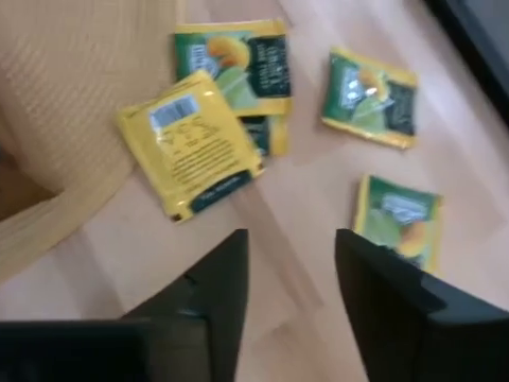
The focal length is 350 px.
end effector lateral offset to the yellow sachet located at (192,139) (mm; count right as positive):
-56
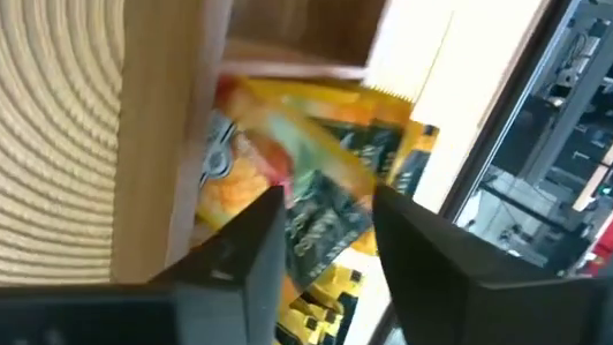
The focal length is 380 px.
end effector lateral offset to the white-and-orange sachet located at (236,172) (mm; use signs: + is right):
-31
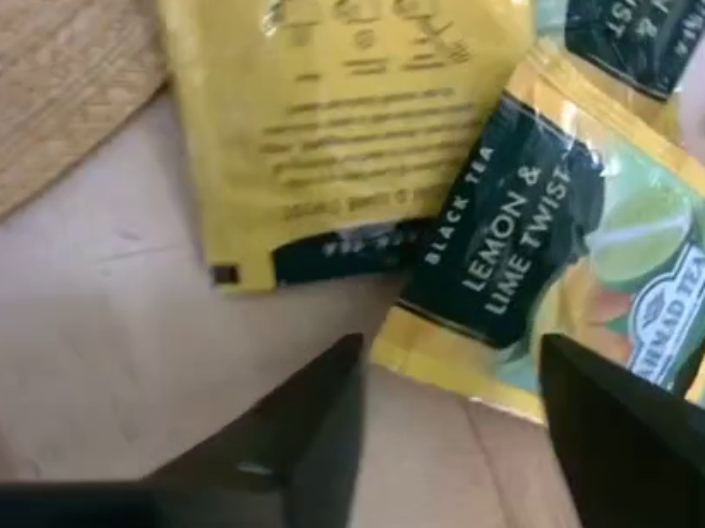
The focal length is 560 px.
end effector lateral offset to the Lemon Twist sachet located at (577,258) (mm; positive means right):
23
